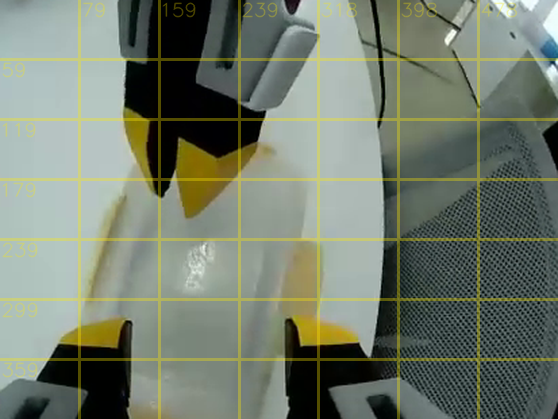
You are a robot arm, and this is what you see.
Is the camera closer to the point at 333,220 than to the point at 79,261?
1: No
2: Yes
1: No
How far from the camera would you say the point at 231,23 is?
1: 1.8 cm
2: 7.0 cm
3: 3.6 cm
2: 7.0 cm
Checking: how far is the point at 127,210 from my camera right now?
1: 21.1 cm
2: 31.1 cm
1: 21.1 cm
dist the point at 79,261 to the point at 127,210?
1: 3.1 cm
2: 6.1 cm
2: 6.1 cm
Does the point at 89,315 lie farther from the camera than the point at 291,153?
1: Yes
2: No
2: No
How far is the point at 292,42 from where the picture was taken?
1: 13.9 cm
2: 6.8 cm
2: 6.8 cm
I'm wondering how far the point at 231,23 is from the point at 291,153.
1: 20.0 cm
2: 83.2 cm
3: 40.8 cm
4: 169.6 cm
1: 20.0 cm
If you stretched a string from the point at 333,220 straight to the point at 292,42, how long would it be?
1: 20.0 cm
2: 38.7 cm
1: 20.0 cm
